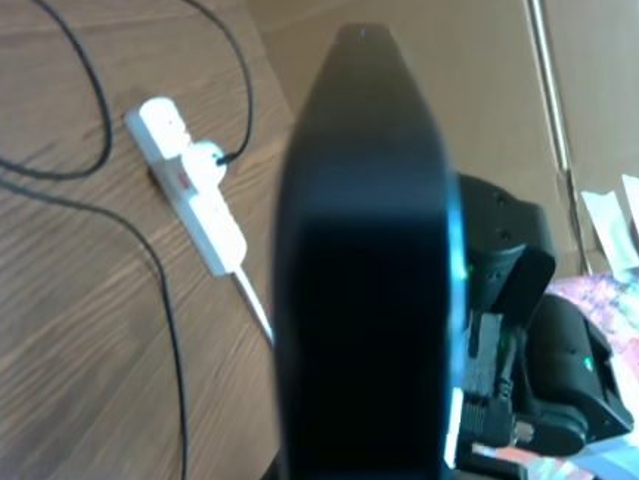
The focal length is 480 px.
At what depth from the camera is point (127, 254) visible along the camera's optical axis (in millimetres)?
479

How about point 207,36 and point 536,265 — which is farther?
point 207,36

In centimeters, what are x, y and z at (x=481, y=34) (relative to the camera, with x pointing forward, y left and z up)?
(71.9, -25.2, 31.8)

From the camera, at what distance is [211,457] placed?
0.52 meters

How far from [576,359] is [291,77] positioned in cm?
73.6

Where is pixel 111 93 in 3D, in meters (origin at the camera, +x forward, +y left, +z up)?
(0.505, 0.209, 0.148)

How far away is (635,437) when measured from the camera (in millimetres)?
258

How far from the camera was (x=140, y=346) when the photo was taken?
470 mm

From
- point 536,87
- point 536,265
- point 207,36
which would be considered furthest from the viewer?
point 536,87

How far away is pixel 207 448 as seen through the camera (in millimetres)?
516

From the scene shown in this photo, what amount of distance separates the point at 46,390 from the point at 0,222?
5.16 inches

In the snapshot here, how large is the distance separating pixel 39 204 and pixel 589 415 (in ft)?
1.39

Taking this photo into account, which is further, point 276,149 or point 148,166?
point 276,149

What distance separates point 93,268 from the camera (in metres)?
0.44

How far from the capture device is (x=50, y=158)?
429mm

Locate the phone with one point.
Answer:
(366, 271)

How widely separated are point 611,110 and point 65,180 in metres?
0.76

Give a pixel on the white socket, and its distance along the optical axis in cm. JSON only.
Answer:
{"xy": [191, 182], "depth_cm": 51.0}

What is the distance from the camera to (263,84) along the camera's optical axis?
2.653 feet
